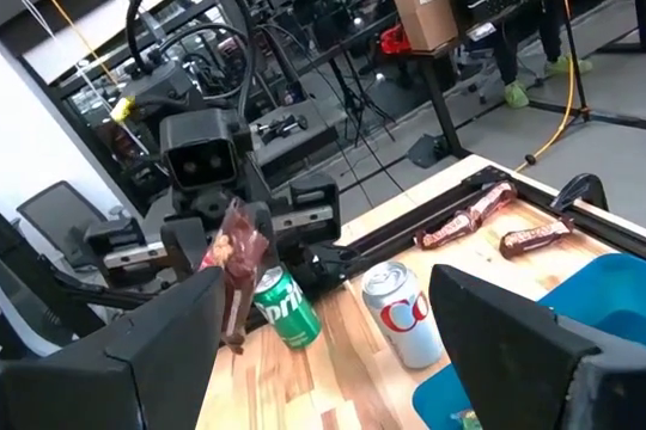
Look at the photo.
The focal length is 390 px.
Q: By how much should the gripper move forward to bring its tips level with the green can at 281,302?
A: Approx. 36.5cm
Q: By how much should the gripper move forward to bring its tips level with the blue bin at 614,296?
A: Approx. 24.3cm
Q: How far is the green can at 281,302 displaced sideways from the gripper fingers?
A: 3.1cm to the left
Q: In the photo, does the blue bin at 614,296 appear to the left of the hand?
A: No
